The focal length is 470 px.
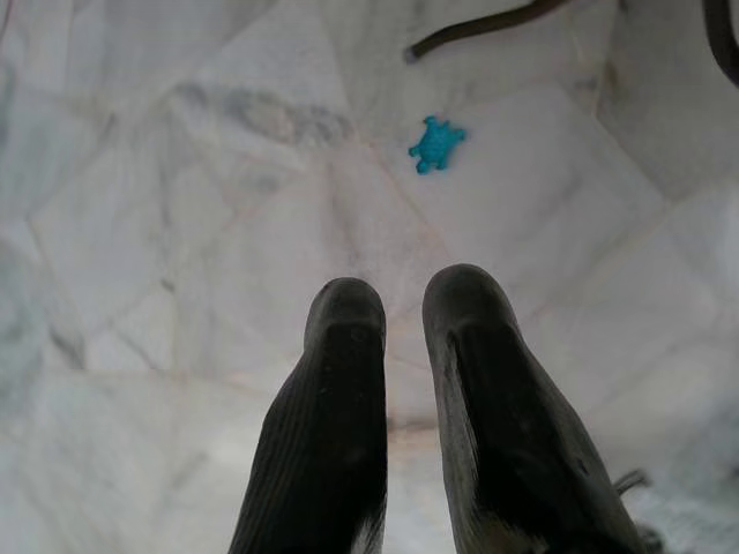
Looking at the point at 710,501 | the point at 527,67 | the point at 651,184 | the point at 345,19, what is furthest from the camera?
the point at 345,19

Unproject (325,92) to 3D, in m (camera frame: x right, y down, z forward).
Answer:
(-0.088, -0.326, 0.821)

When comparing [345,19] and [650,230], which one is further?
[345,19]

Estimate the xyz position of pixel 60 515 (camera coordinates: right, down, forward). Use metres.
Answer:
(-0.568, 0.427, 0.841)

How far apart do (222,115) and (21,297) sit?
547 mm

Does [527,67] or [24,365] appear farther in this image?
[24,365]

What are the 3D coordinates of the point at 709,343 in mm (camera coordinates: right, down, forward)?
(437, 85, 612)

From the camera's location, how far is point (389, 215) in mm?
750

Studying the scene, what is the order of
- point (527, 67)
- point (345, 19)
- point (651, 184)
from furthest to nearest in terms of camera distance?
point (345, 19) → point (527, 67) → point (651, 184)

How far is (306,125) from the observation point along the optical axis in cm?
82.1

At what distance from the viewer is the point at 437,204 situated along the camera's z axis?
73.1cm

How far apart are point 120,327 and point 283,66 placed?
56.6 centimetres

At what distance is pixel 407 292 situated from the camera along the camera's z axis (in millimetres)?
724

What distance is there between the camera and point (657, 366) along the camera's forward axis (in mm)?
624

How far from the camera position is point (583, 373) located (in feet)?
2.115

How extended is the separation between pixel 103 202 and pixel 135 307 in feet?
0.744

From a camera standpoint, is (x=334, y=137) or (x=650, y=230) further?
(x=334, y=137)

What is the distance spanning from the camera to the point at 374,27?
82.0cm

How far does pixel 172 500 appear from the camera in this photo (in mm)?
795

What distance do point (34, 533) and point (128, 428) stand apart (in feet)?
0.869

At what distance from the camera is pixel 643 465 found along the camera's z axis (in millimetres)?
611

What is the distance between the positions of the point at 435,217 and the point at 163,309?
51.4 cm

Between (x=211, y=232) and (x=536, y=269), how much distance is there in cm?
55.6
